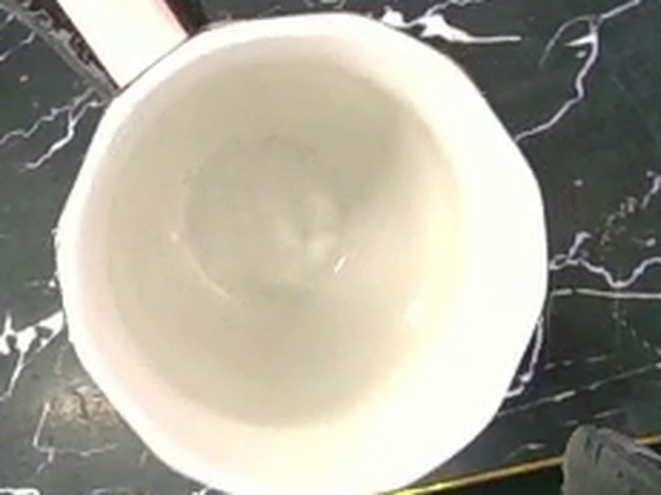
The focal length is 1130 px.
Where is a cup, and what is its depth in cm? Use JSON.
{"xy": [299, 236], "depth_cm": 22.1}
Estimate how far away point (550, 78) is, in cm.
37.0
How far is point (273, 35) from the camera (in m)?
0.182
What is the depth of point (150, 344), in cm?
20.2
